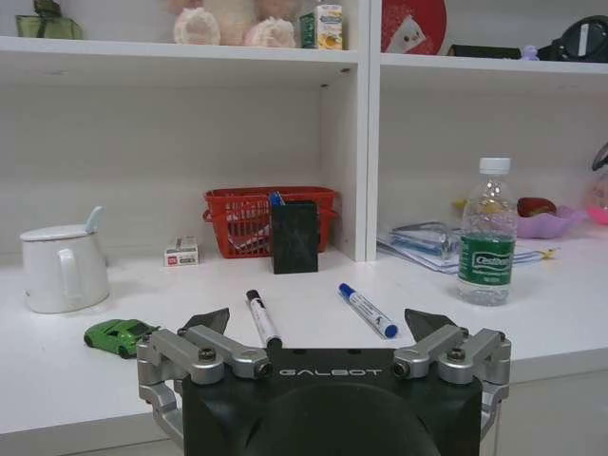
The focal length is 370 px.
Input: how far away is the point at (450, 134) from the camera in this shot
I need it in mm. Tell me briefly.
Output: From the viewpoint of this photo, the point at (450, 134) is 869 mm away.
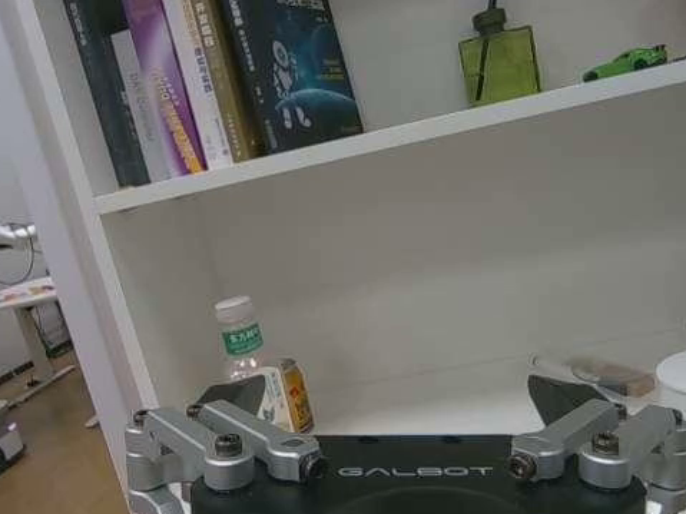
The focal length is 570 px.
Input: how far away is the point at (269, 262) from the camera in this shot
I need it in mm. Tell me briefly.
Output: From the viewpoint of this photo, the point at (269, 262) is 803 mm away.
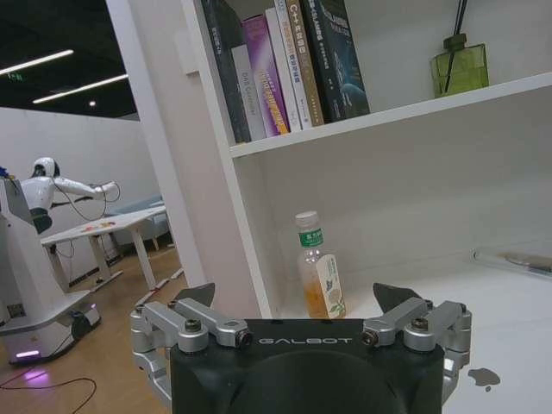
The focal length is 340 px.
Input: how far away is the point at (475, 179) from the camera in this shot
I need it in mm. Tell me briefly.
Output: From the viewpoint of this photo, the point at (475, 179) is 727 mm away.
